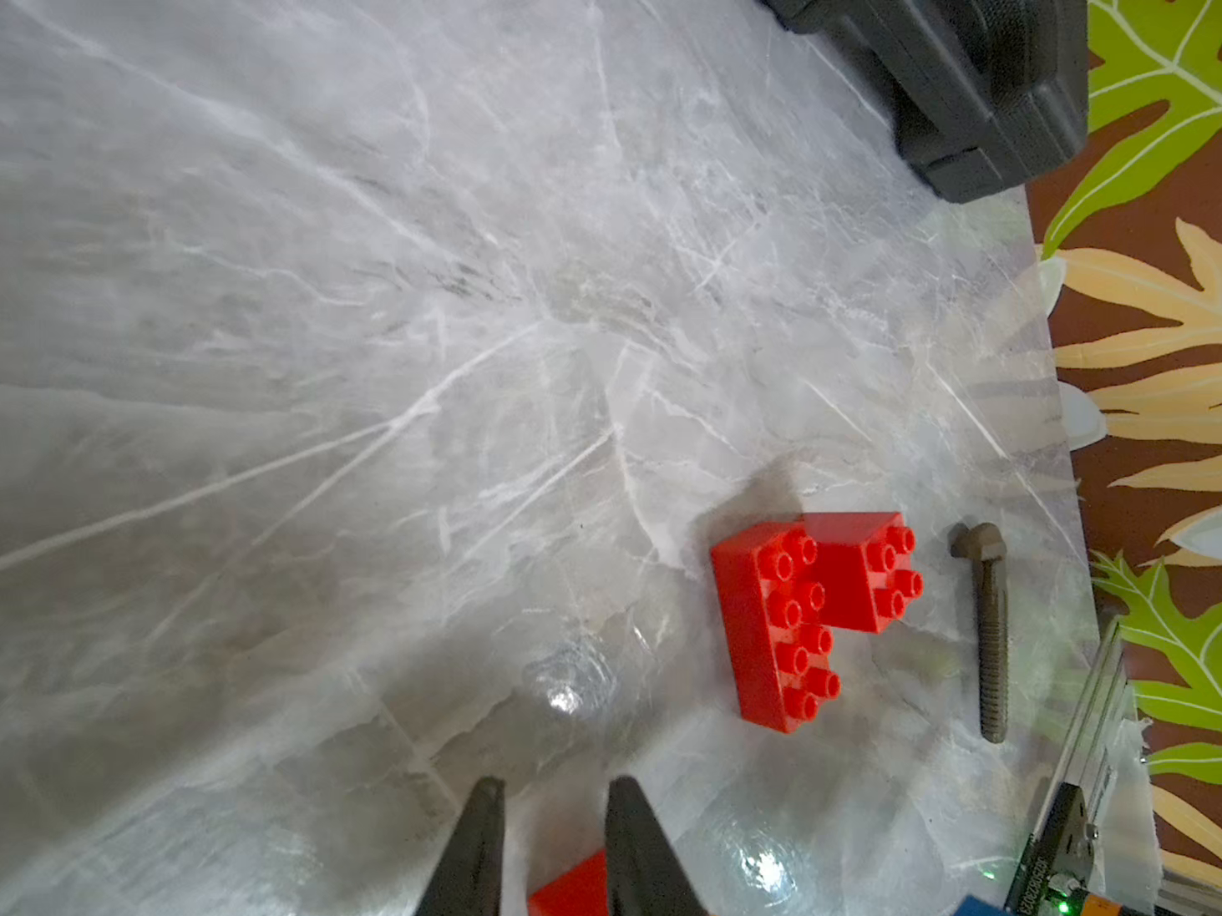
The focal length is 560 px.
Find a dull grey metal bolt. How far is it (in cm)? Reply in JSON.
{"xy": [977, 544], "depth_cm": 31.9}
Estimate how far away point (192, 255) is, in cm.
11.5
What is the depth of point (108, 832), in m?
0.10
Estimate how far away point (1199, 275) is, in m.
0.42
